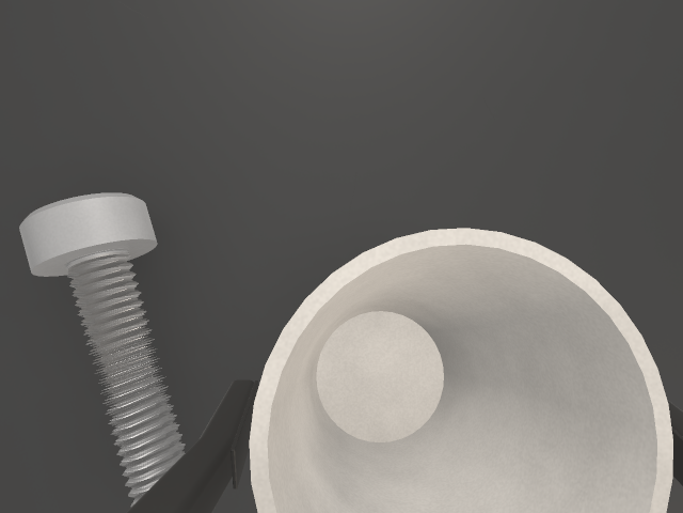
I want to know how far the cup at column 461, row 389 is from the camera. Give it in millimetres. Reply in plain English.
Roughly 172 millimeters.
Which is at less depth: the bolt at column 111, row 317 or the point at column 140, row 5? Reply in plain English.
The bolt at column 111, row 317, I think.
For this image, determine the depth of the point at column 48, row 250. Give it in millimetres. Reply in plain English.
The camera is 150 millimeters from the point at column 48, row 250.
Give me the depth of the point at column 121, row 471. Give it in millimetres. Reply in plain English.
The depth is 179 millimeters.
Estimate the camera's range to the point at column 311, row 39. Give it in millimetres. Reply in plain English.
Looks like 202 millimeters.
